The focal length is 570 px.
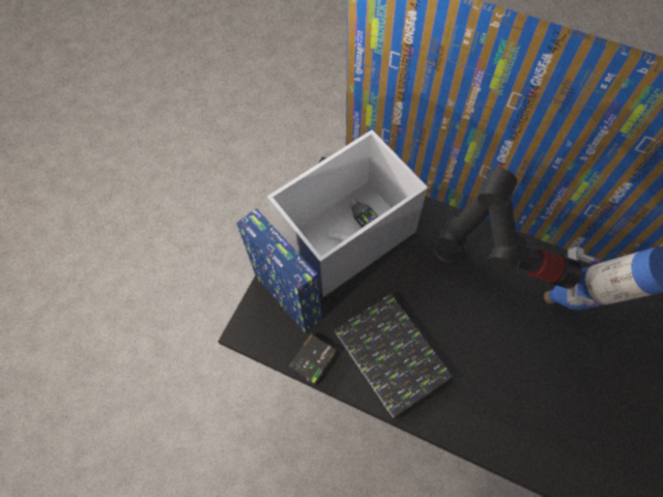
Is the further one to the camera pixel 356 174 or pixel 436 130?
pixel 436 130

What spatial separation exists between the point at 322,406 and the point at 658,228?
121.0 cm

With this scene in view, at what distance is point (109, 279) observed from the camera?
2.264 m

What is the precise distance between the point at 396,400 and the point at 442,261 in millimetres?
362

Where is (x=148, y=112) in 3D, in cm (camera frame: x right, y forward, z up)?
(-83.7, 261.5, 62.4)

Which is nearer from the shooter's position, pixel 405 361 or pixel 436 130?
pixel 405 361

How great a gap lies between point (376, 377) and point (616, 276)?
21.67 inches

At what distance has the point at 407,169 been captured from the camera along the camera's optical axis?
4.294ft

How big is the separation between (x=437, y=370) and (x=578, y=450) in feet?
1.132

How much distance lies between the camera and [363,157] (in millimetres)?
1422

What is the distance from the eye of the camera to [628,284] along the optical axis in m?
1.134

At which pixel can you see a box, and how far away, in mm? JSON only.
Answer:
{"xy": [282, 269], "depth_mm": 1134}

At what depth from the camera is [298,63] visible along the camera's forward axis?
2.725 m

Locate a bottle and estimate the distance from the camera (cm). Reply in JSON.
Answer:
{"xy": [616, 280], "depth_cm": 115.4}

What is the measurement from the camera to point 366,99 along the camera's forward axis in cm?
159.7

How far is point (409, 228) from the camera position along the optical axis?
1432mm

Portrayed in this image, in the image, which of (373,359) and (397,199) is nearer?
(373,359)

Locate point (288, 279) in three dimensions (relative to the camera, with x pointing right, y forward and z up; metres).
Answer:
(-0.085, 1.126, -0.060)

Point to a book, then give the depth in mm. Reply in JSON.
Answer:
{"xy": [393, 355], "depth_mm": 1325}

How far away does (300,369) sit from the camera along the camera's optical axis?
1.309 metres
